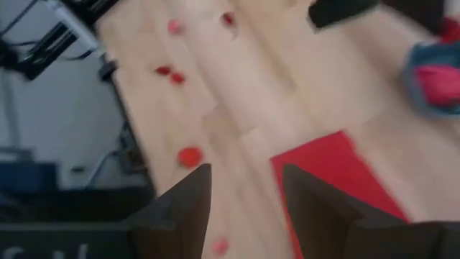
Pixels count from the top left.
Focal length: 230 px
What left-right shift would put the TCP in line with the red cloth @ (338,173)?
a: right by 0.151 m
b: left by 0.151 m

a

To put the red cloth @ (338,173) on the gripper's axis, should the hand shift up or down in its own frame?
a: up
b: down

b

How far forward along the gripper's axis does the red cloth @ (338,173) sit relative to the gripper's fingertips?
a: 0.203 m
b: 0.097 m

a

